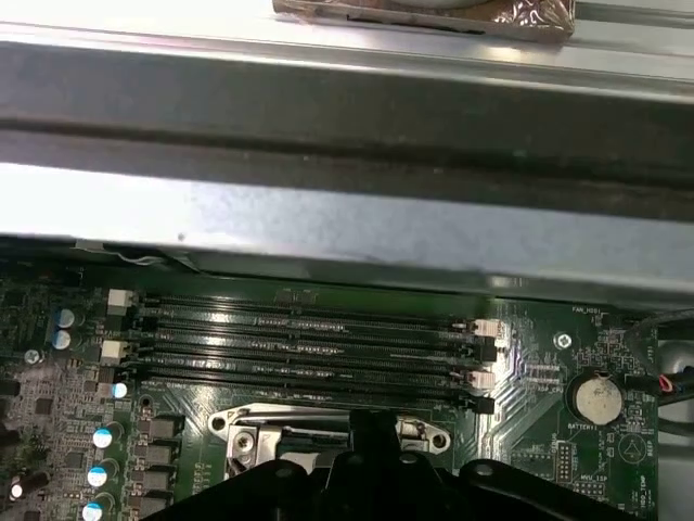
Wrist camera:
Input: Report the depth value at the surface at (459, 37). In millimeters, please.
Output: Approximately 230 mm
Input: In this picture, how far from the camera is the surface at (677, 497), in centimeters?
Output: Approximately 19.5 cm
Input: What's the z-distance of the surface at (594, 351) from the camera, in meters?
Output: Approximately 0.189 m
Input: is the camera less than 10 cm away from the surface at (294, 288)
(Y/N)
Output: N
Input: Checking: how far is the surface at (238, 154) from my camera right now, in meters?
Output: Approximately 0.041 m
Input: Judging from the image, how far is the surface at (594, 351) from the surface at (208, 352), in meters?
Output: Approximately 0.169 m
